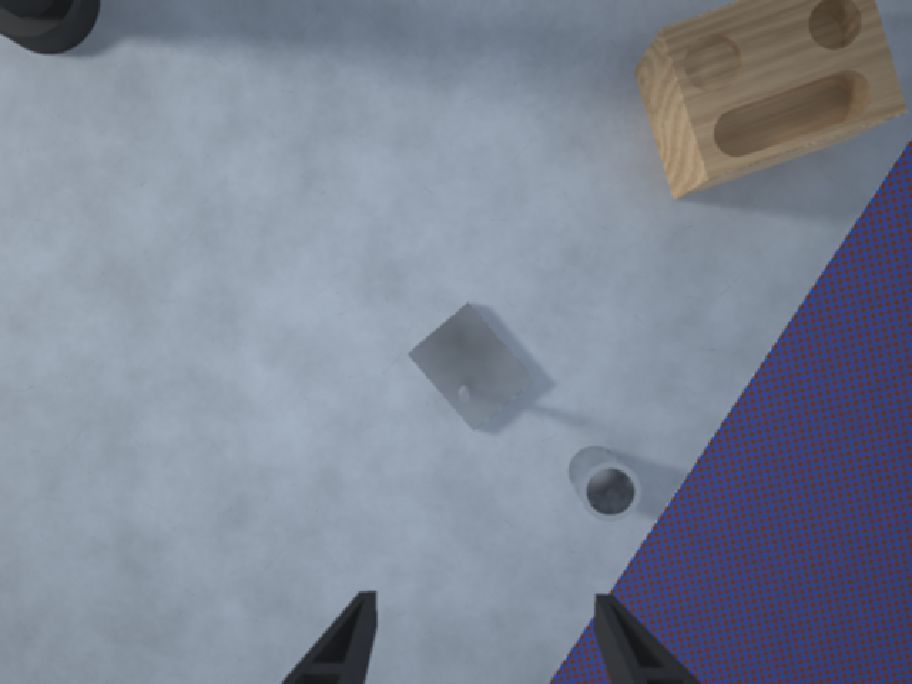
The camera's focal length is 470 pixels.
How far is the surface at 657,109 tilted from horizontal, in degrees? approx. 90°
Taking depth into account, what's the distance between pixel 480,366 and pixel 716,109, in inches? approx. 9.7 inches
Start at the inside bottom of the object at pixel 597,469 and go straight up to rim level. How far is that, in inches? approx. 1.6 inches
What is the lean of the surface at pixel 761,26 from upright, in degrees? approx. 90°
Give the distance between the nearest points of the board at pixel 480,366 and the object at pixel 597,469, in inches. approx. 2.8 inches
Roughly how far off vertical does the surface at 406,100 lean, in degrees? approx. 90°
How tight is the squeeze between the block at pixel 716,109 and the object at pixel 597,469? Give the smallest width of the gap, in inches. approx. 8.2 inches
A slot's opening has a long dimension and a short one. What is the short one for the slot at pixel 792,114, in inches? approx. 1.3 inches
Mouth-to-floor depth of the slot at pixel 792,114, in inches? approx. 0.7 inches
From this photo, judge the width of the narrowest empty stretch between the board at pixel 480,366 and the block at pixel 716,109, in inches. approx. 7.0 inches
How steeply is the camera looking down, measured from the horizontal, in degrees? approx. 86°
